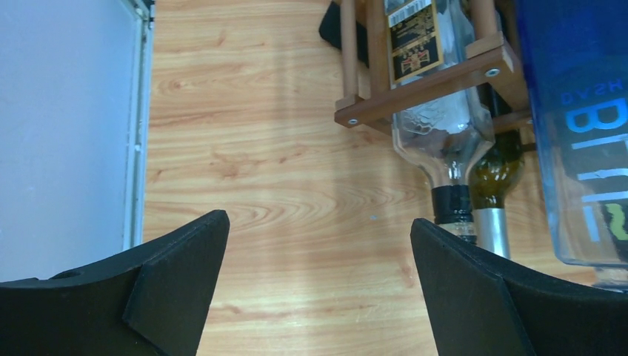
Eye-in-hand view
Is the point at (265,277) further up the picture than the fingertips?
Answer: No.
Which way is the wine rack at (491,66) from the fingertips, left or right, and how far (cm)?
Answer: I'd say 9.8cm to the right.
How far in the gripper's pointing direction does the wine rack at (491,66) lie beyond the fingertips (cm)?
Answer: 8.7cm along the approach axis.
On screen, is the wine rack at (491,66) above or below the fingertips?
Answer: The wine rack at (491,66) appears above the fingertips in the image.
